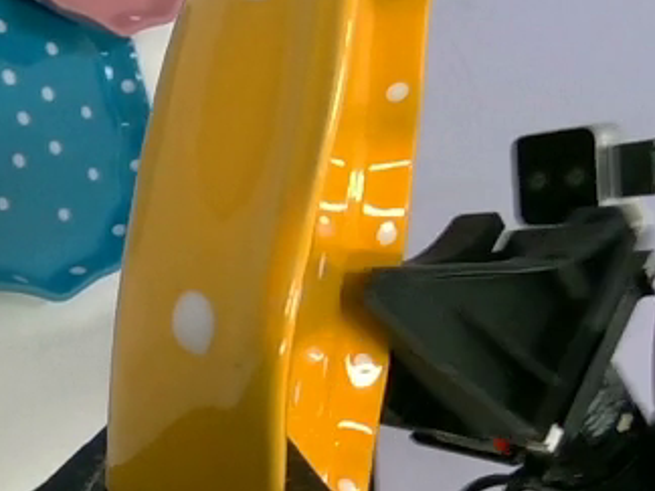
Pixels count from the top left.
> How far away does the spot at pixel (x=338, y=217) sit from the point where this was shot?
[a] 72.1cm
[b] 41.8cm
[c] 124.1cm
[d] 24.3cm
d
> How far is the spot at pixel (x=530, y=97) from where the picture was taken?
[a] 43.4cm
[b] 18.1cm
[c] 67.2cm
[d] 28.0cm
c
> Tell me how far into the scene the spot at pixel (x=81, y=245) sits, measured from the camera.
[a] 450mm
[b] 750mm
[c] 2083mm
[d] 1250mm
a
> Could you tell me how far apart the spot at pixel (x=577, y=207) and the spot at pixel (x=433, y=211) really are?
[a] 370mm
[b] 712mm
a
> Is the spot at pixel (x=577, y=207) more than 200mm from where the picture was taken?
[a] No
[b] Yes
b
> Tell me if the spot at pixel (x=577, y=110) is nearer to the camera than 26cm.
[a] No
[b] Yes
a
